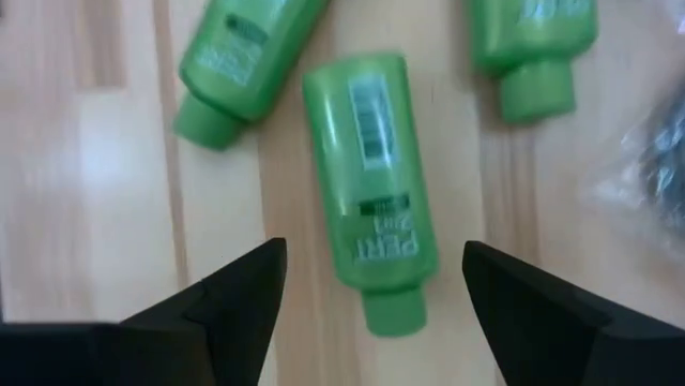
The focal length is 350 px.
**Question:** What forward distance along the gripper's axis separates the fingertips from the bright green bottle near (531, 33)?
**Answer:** 2.1 cm

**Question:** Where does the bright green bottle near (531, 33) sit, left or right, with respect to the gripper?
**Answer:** Right

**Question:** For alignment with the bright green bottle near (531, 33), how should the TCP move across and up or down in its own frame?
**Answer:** 4.7 cm to the right, then 6.5 cm up

